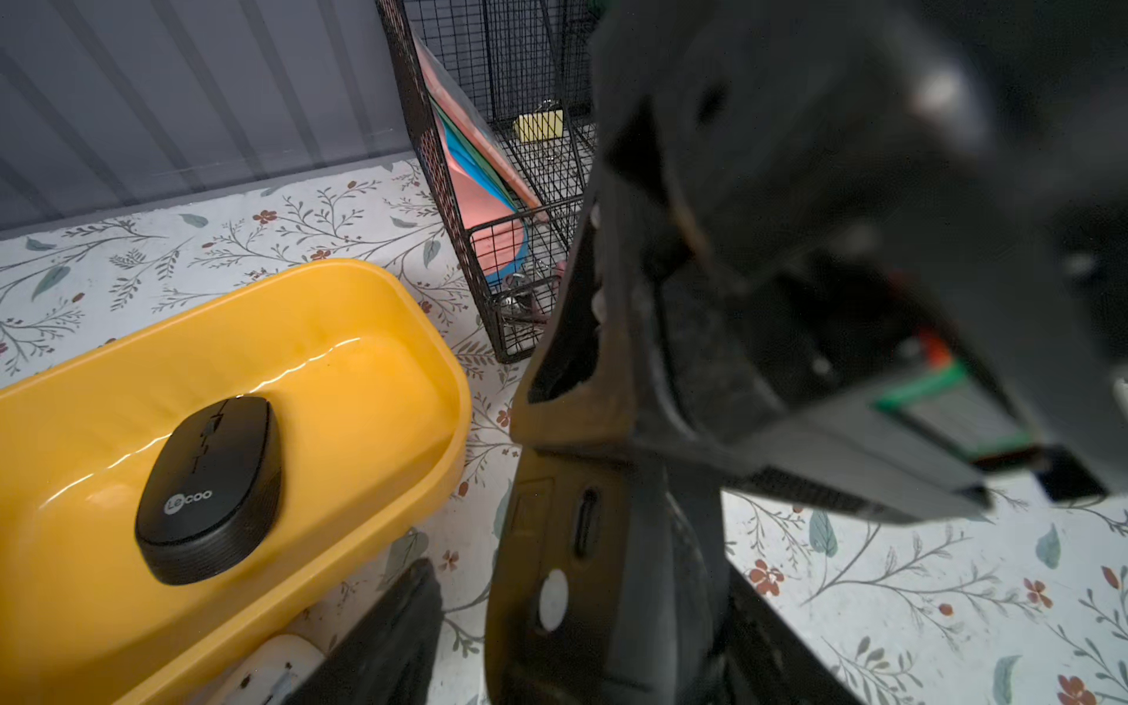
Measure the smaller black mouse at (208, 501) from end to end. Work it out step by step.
Actual size ≈ 9.2 cm
Edges: (208, 406), (208, 577)
Apparent size = 577 - 406 = 171 px
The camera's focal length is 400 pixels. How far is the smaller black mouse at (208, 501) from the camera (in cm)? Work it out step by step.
Distance = focal length * actual size / apparent size = 400 * 9.2 / 171 = 21.5 cm
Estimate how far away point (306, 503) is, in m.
0.229
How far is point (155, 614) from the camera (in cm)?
19.7
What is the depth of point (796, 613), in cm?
22.0
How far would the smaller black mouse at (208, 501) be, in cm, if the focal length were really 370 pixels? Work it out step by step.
Distance = focal length * actual size / apparent size = 370 * 9.2 / 171 = 19.9 cm
